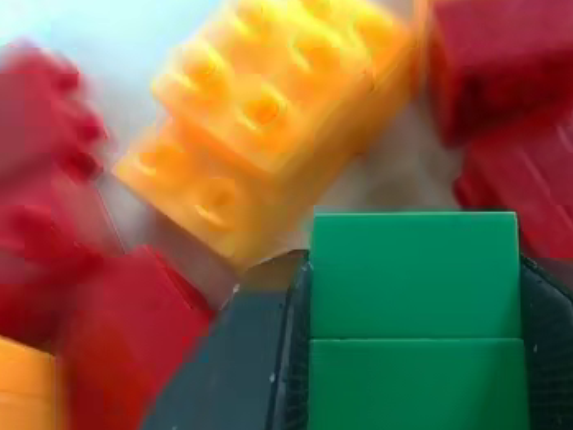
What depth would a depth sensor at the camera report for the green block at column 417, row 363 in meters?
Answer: around 0.087 m
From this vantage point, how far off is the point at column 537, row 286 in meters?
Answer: around 0.080 m
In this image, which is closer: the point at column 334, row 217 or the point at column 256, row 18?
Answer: the point at column 334, row 217
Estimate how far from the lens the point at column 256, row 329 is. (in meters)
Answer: around 0.072 m
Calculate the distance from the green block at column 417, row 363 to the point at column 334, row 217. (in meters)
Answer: around 0.024 m
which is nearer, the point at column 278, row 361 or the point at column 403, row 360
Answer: the point at column 278, row 361
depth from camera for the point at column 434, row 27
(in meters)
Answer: around 0.125 m
